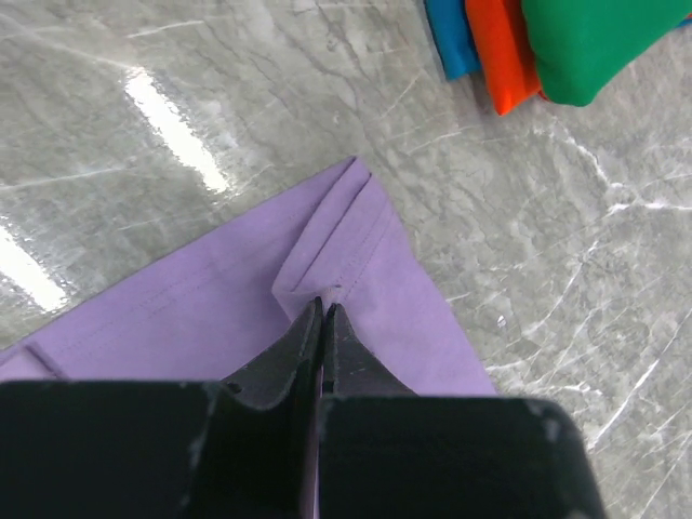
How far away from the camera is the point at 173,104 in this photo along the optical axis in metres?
0.177

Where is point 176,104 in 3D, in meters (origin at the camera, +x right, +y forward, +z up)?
(-0.071, 0.177, 0.067)

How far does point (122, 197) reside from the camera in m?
0.175

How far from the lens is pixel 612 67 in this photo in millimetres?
171

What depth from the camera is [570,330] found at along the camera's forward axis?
0.290 m

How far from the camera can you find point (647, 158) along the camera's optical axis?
0.294 meters

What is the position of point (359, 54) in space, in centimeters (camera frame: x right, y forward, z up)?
(0.7, 20.4, 10.1)

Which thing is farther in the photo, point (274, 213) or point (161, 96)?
point (274, 213)

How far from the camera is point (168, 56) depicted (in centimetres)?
17.3

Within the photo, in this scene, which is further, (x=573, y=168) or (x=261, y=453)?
(x=573, y=168)

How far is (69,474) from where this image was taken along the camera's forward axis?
3.0 cm

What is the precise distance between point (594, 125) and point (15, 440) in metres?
0.318

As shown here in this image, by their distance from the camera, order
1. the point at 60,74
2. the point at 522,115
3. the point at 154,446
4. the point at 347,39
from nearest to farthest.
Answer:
the point at 154,446 → the point at 60,74 → the point at 347,39 → the point at 522,115

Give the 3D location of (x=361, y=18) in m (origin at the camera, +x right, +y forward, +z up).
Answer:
(0.008, 0.201, 0.117)

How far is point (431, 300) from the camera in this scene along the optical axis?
0.239 meters

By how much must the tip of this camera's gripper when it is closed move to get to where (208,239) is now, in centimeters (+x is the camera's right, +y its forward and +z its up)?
(-5.5, 4.1, 2.8)

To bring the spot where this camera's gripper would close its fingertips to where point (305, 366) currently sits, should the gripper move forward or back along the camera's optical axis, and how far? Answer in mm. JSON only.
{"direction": "back", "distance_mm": 60}

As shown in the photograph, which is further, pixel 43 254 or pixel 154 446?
pixel 43 254

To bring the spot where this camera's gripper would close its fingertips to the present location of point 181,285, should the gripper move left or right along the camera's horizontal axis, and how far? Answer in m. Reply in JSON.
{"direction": "left", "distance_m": 0.067}

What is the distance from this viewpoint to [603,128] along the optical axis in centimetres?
27.3

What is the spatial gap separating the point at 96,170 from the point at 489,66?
0.180 m

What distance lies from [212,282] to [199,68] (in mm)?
93

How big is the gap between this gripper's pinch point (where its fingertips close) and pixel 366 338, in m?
0.081

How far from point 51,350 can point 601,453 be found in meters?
0.373

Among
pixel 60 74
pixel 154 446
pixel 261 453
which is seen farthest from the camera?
pixel 60 74

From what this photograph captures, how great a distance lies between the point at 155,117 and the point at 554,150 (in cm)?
22.5

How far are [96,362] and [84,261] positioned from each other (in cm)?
4.4
